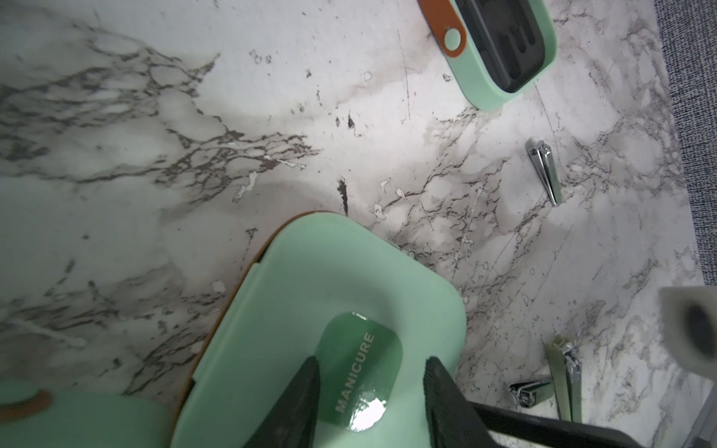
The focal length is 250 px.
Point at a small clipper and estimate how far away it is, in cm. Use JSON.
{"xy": [539, 151], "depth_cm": 18.6}
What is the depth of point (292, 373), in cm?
8.2
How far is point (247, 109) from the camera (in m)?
0.103
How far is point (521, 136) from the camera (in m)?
0.179
